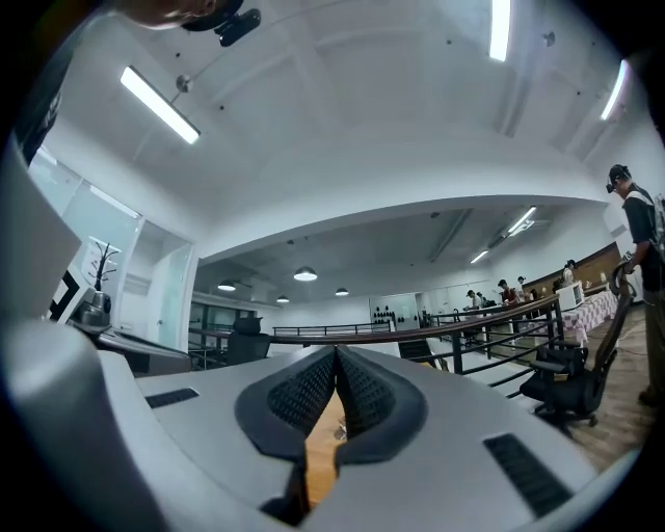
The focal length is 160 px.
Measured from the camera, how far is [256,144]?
234.3 centimetres

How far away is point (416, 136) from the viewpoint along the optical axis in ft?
6.247

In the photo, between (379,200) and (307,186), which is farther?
(307,186)

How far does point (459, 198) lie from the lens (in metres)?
1.468

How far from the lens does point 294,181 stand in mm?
2311

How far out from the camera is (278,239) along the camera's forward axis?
2178mm

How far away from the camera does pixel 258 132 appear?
214.6 cm

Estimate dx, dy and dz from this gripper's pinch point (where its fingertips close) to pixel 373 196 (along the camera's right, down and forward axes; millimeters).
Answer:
(457, -914, 1659)

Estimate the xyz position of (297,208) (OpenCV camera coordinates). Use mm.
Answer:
(-529, -841, 2081)

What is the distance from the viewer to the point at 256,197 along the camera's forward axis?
2.519 metres

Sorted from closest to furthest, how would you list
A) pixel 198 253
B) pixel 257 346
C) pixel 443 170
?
pixel 257 346 < pixel 443 170 < pixel 198 253

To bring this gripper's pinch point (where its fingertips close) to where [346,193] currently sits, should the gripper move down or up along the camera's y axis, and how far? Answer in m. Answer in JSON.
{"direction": "up", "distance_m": 1.014}

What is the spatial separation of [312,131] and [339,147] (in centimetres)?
61.4

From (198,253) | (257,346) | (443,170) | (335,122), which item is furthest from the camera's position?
(198,253)

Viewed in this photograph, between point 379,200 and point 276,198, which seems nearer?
point 379,200

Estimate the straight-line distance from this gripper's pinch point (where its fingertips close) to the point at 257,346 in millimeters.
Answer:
1612

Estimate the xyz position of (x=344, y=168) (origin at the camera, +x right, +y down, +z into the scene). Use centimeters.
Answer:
(12.5, -145.6, 207.2)

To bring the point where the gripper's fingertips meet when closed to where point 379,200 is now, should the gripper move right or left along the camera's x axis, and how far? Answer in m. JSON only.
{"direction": "right", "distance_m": 0.519}

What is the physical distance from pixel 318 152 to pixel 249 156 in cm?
142.4

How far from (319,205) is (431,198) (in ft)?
4.473

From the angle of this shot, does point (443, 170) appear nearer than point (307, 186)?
Yes

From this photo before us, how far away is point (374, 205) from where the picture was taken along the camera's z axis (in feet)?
5.642

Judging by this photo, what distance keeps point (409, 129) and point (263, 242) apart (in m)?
3.021

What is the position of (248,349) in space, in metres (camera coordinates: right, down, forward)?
(-0.851, 0.791, 1.336)

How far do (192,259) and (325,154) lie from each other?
10.064ft

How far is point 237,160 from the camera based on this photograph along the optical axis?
2.525 m

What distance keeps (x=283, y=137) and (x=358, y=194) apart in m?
1.976
